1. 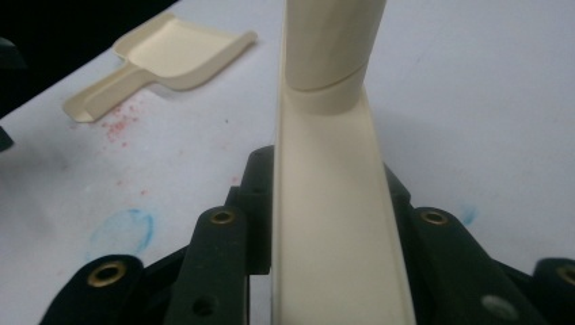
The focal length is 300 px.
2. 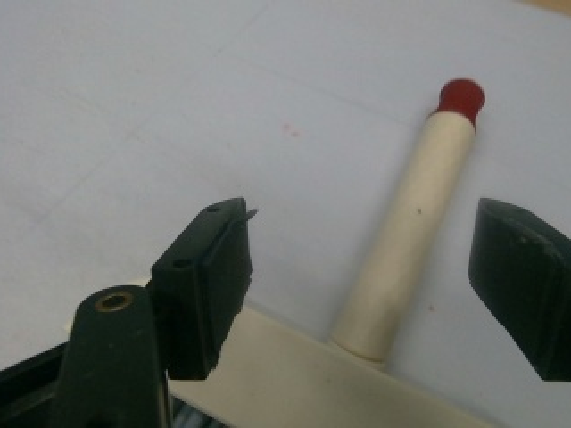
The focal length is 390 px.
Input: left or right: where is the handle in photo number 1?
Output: left
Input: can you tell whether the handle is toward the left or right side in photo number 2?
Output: right
